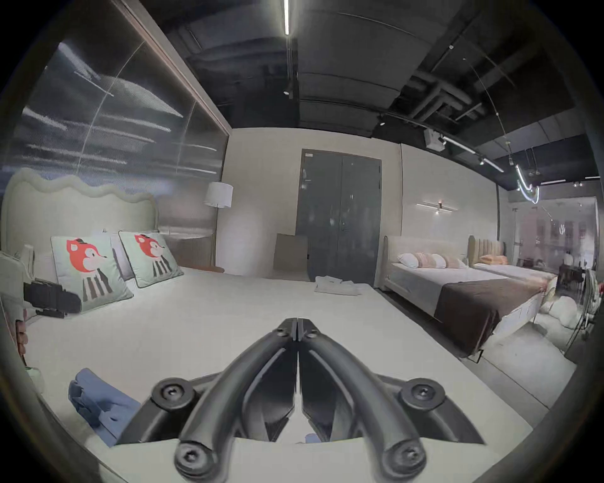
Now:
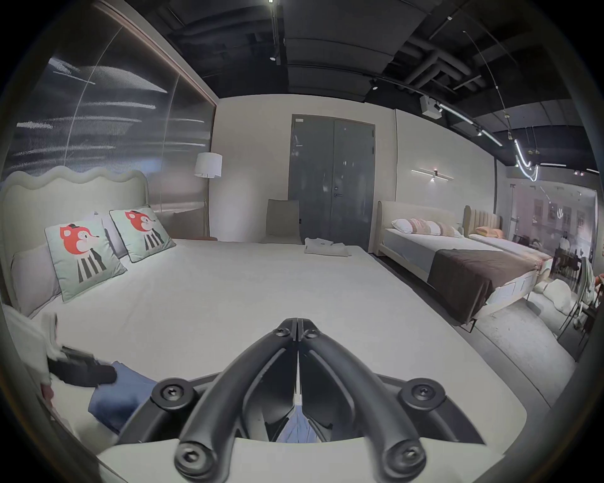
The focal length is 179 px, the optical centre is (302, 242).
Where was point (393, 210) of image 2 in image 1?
[399, 245]
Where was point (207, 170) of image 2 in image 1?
[217, 200]
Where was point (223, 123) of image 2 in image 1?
[235, 153]
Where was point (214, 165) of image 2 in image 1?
[224, 195]
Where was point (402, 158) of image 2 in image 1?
[408, 193]
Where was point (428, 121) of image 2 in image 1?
[432, 153]
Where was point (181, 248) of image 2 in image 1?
[189, 277]
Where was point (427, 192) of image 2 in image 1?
[432, 224]
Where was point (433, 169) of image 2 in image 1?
[437, 202]
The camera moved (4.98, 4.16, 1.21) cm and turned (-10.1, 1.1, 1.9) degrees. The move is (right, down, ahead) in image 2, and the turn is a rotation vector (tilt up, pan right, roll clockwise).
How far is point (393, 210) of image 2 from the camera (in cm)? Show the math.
In image 1: (399, 245)
Lens distortion: too large to triangulate
Depth: about 270.8 cm
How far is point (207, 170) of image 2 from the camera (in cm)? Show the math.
In image 1: (217, 200)
Lens distortion: too large to triangulate
Depth: about 195.7 cm
